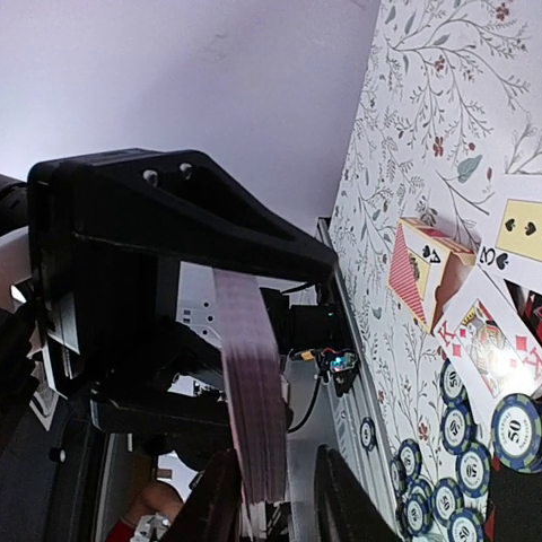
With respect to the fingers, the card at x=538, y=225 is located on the right.
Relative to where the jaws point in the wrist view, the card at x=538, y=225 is 3.5 cm up.
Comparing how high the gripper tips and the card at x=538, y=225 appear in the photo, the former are lower.
